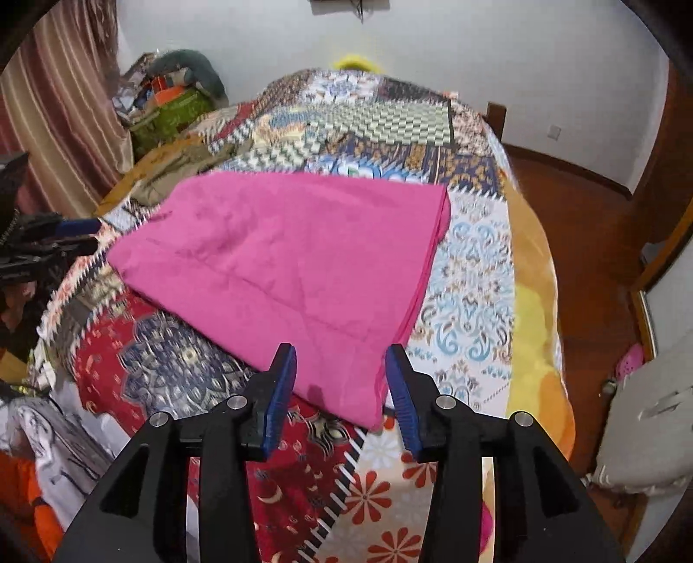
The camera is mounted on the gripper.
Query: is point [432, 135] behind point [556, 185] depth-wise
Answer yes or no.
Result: No.
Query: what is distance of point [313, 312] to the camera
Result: Roughly 202 millimetres.
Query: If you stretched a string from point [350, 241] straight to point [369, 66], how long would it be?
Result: Close to 1457 millimetres.
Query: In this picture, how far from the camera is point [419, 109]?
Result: 467 millimetres from the camera.
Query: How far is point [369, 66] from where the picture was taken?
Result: That's 1098 millimetres.
